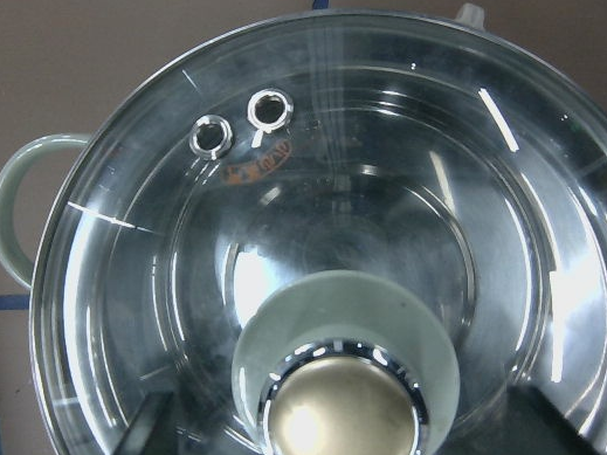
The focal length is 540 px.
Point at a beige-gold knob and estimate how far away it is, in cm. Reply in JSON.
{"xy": [343, 424], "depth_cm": 13.8}
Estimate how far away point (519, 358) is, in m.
0.244
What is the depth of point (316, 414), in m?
0.139
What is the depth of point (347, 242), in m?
0.272
